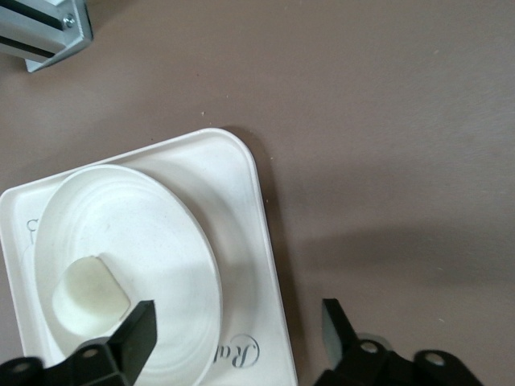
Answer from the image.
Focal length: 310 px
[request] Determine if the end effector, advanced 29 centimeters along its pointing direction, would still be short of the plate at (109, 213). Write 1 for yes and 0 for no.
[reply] 0
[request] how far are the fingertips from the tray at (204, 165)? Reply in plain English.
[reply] Measured at the fingertips, my distance to the tray is 11.1 centimeters.
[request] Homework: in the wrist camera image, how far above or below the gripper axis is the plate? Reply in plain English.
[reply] In the end effector's frame, the plate's up/down displacement from the approach line is 2.9 centimeters up.
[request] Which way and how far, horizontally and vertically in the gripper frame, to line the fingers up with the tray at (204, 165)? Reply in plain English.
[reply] To line the gripper up with the tray at (204, 165) in its own frame, it should move 2.9 centimeters left and 7.3 centimeters up.
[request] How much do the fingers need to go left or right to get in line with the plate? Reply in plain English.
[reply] Measured sideways from the fingers, the position of the plate is 12.1 centimeters left.
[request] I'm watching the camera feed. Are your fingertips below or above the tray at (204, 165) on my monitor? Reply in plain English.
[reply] The fingertips appear below the tray at (204, 165) in the picture.
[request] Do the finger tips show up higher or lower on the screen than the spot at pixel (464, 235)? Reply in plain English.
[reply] In the camera image, the finger tips appear lower than the spot at pixel (464, 235).
